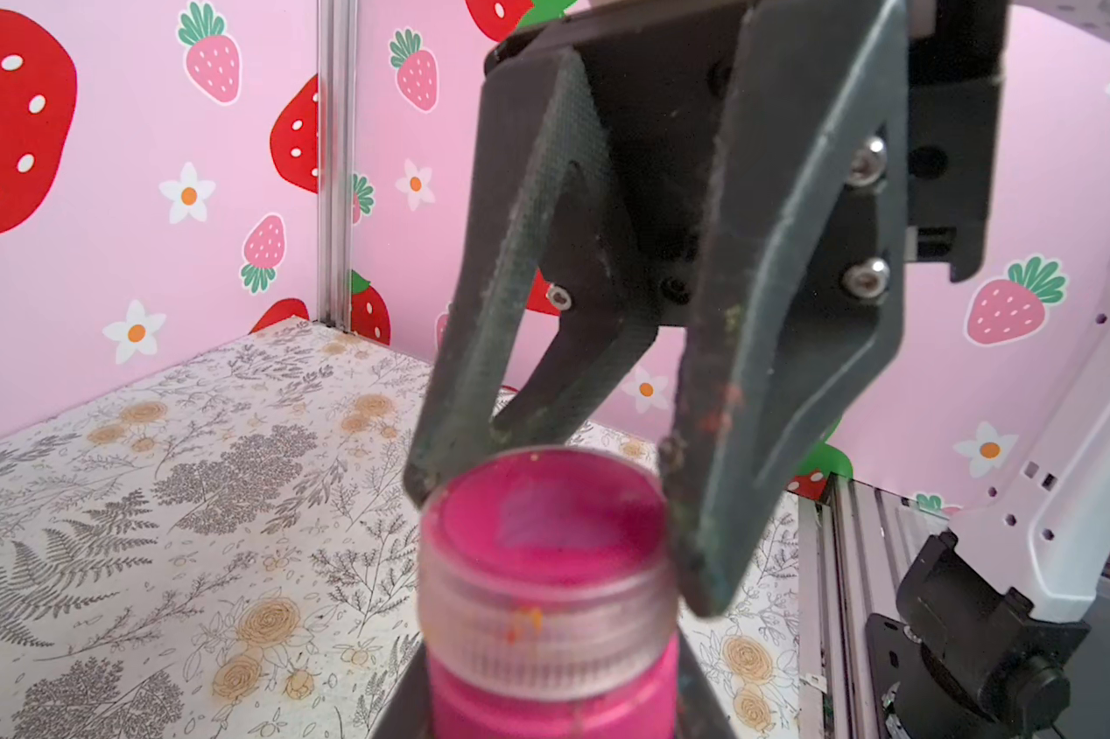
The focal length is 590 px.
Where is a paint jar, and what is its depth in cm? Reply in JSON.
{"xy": [560, 728], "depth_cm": 6.4}
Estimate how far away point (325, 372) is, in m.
0.749
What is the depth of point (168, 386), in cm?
67.0
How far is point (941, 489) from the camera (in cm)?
67.8
